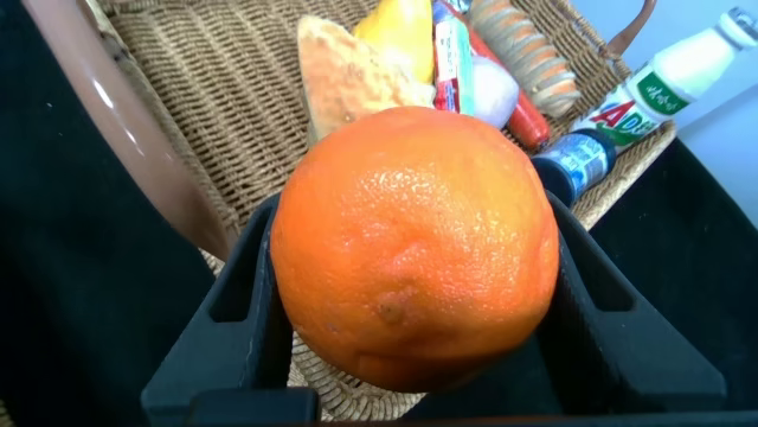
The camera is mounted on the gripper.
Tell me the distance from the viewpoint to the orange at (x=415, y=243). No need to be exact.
About 7 centimetres.
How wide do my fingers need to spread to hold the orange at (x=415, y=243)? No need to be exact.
About 6 centimetres.
